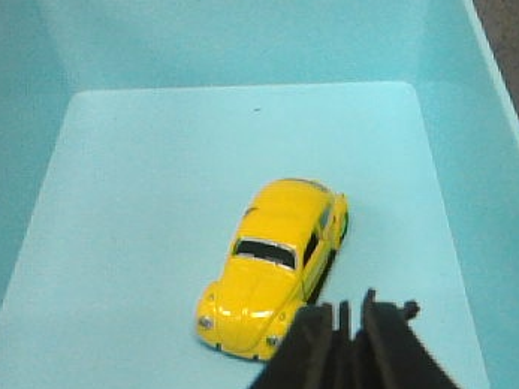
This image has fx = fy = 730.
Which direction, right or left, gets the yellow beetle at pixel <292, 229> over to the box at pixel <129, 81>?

Left.

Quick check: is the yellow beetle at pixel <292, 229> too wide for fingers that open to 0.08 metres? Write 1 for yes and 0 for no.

0

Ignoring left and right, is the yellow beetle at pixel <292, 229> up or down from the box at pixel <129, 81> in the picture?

Down.

